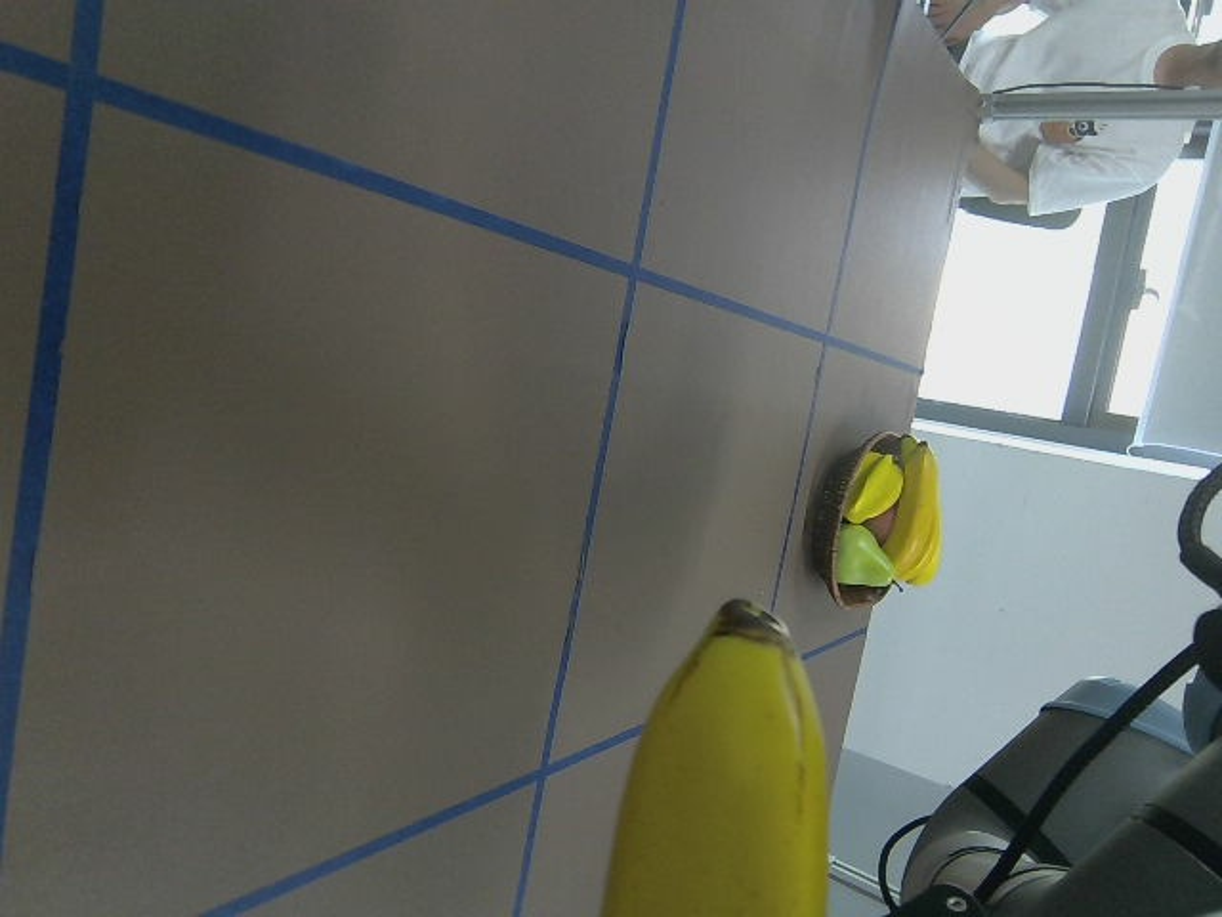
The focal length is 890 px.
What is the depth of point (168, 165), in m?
0.37
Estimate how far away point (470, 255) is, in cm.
52.3
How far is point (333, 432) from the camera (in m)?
0.47
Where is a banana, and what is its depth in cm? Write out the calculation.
Location: (722, 810)
Edge pixels: (634, 758), (823, 758)
Apparent span = 823 - 634 = 189 px
Actual span ~ 3.3 cm
Distance from the camera = focal length * actual span / apparent span = 890 * 3.3 / 189 = 15.5 cm
